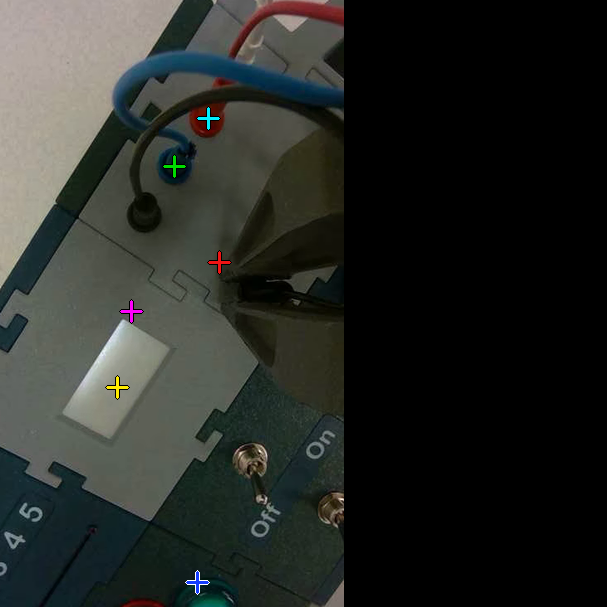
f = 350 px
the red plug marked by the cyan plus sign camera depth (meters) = 0.140
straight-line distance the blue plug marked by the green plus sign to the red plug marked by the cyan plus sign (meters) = 0.022
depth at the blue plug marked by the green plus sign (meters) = 0.141
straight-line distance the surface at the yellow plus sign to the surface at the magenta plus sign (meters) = 0.034
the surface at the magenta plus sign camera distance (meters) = 0.148
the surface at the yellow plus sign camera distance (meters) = 0.151
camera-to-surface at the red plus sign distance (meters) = 0.151
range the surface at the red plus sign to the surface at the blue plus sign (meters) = 0.154
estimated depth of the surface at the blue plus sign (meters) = 0.166
